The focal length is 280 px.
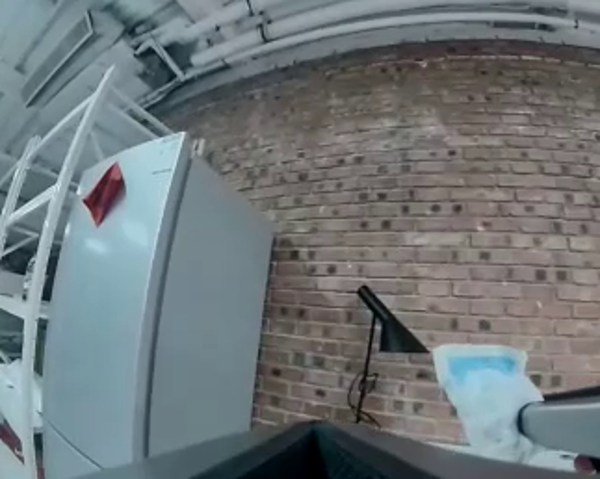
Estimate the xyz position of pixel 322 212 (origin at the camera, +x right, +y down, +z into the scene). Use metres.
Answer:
(0.089, -0.110, 1.131)

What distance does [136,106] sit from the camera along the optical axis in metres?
1.083

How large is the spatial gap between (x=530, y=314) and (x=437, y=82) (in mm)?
1049

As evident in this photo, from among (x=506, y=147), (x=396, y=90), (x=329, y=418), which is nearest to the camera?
(x=329, y=418)

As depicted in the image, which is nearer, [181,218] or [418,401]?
[181,218]

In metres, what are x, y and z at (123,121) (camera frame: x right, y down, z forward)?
(-0.754, -0.532, 1.091)

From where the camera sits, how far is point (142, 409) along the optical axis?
0.482 m

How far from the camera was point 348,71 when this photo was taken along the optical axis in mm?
1356

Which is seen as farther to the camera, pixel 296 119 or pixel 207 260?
pixel 296 119

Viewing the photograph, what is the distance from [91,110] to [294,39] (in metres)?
0.981

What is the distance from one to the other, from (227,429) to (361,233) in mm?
831

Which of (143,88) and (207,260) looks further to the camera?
(143,88)

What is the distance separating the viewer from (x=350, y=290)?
981mm

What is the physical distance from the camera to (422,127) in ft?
3.601

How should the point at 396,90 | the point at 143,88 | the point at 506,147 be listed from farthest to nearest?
the point at 143,88 → the point at 396,90 → the point at 506,147

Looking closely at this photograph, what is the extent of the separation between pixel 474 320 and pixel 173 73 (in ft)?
6.681

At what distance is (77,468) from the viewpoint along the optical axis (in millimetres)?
464

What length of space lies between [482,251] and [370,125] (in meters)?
0.703

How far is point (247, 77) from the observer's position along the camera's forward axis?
164.0 centimetres

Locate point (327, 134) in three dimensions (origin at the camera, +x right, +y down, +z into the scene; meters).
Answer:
(0.123, -0.478, 1.255)

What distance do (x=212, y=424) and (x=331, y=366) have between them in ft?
1.453

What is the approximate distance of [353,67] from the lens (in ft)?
4.438

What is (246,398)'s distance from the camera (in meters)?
0.854
